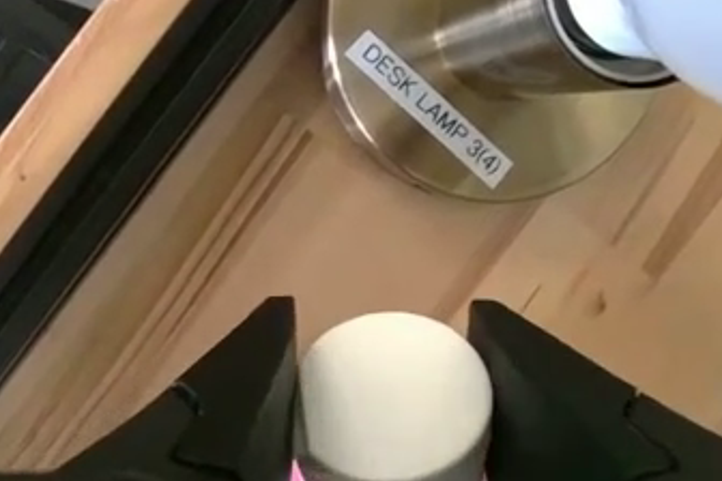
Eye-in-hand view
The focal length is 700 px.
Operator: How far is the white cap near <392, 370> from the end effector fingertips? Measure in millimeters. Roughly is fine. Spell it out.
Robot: Eighteen millimetres
